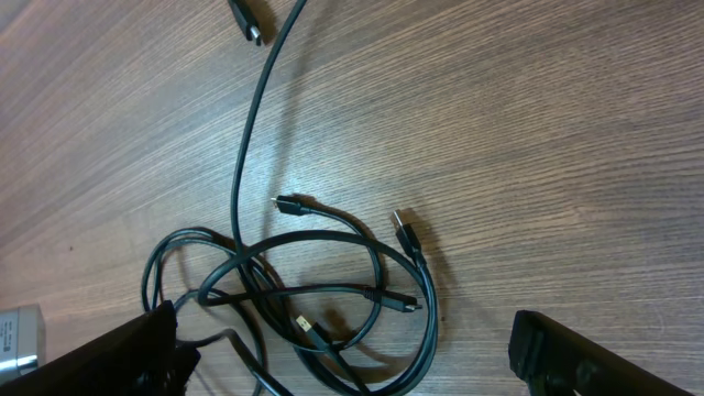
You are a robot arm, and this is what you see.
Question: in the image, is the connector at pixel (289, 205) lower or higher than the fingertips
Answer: Higher

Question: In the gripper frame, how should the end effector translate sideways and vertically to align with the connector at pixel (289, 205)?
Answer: Left 4.6 cm, down 4.9 cm

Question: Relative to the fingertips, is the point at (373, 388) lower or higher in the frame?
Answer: Lower

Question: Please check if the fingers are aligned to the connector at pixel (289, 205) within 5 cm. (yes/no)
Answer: No

